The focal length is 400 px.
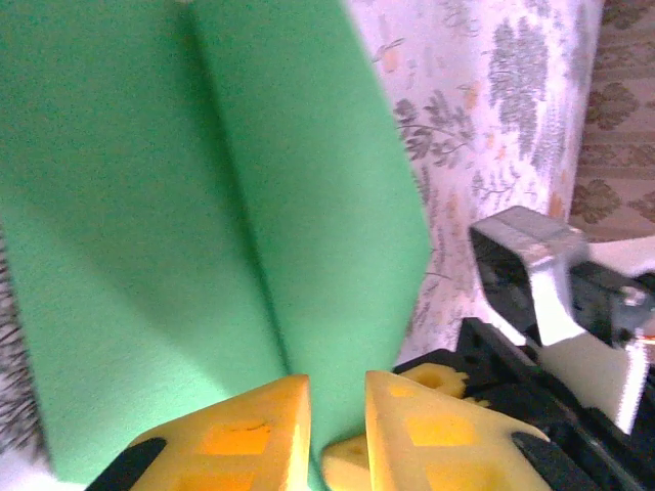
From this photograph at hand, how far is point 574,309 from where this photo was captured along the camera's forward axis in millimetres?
131

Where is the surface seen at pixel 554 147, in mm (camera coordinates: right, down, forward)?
(241, -106, 427)

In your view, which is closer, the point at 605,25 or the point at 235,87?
the point at 235,87

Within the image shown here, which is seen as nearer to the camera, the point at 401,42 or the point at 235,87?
the point at 235,87

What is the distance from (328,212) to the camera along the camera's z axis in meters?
0.109

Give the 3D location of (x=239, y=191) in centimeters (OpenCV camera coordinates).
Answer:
(-2.5, -1.5, 11.1)

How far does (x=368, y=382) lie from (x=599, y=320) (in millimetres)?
85

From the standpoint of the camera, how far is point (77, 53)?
0.250 feet

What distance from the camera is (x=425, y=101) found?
7.38 inches

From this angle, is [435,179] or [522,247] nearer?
[522,247]

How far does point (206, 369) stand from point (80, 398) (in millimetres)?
32

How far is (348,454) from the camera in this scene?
0.145m

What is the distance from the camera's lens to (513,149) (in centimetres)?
30.9

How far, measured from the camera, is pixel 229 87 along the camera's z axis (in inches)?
3.77

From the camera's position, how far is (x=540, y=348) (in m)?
0.165

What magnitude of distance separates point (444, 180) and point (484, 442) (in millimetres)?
174

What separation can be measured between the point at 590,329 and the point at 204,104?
0.135 metres

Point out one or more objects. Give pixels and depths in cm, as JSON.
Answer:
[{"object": "paper", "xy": [205, 205], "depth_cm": 10.4}]
